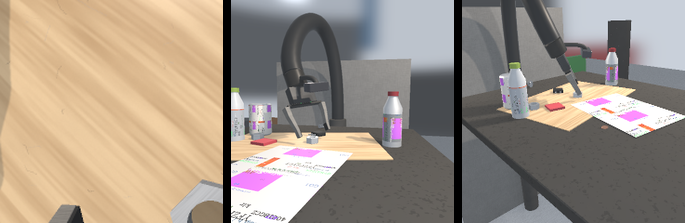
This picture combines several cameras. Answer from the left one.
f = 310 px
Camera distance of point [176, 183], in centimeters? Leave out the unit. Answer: 14.4
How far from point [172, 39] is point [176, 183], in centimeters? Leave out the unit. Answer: 7.2
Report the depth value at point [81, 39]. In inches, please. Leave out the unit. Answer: 6.8
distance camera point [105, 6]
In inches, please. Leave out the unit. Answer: 6.7
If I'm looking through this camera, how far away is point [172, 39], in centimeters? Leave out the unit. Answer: 15.4
